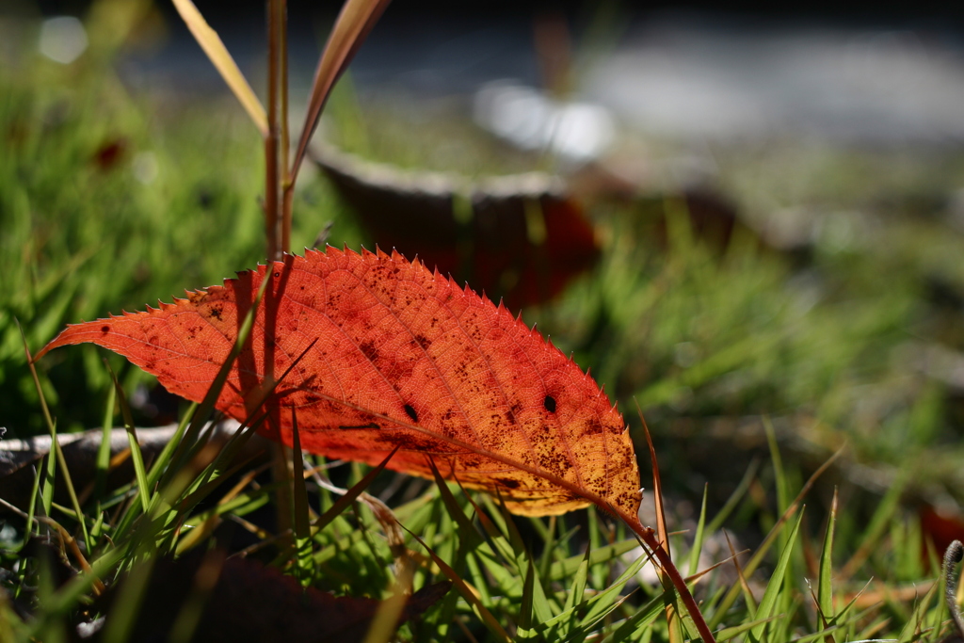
The camera depth at the orange leaf portion at (x=394, y=377) is 13.9 centimetres.
Along the camera's viewing axis, the green grass blade at (x=55, y=447) is 14.6 centimetres out.
